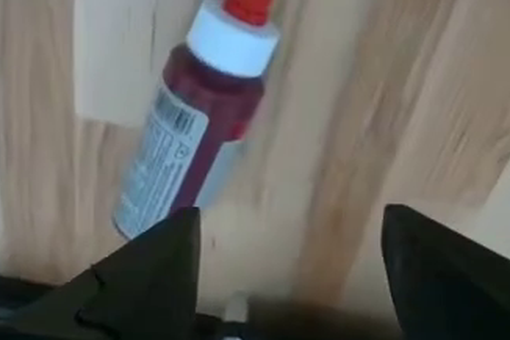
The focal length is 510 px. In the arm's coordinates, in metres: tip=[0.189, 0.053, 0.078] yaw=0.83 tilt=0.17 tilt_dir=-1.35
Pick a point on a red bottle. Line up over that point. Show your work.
Red bottle: at (191, 124)
Where the gripper would land: (301, 75)
Gap right in the picture ~ -0.034 m
Gap up in the picture ~ -0.003 m
Picture right, in the arm's axes = (cos(yaw), sin(yaw)) = (cos(0.83), sin(0.83)) = (0.675, 0.738)
Picture up, in the arm's axes = (-sin(yaw), cos(yaw)) = (-0.738, 0.675)
Move = gap right * picture right + gap up * picture up = -0.034 * (0.675, 0.738) + (-0.003) * (-0.738, 0.675) = (-0.021, -0.027) m
New position = tip + move = (0.189, 0.053) + (-0.021, -0.027) = (0.168, 0.026) m
Length of the move = sqrt((-0.021)**2 + (-0.027)**2) = 0.034 m
Already lined up (within 0.02 m)? 0.034 >= 0.02, so no
